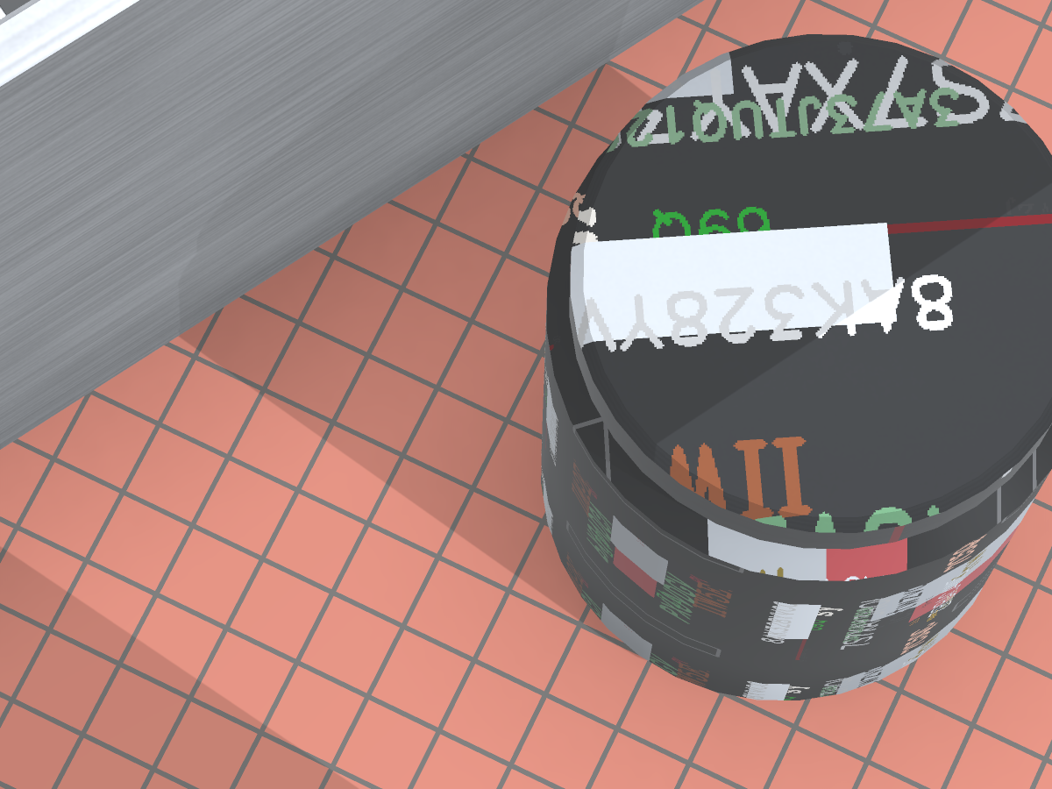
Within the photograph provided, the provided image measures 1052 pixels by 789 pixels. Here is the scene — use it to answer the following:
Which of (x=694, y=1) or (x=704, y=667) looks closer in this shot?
(x=704, y=667)

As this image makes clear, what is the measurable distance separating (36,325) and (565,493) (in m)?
0.096

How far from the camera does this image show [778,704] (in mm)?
681

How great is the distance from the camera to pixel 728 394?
1.850 feet

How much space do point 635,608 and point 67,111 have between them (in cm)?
17.2

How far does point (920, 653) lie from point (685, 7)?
13.7cm

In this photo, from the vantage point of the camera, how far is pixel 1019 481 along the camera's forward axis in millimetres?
578

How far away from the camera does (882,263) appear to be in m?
0.570

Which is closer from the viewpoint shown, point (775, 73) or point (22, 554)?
point (775, 73)

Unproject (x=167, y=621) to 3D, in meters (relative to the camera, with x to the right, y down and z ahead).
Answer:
(-0.068, 0.043, 0.684)

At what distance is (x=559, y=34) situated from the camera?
66.5 cm

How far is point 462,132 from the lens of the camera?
689 mm

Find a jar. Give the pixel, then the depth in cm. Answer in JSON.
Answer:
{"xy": [799, 364], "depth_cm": 56.5}

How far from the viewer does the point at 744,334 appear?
56.7cm

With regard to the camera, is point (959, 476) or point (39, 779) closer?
point (959, 476)

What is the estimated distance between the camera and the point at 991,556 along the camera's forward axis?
614 mm

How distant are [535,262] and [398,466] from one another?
4.9cm

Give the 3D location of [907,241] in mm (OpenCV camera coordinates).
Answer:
(60, -24, 571)
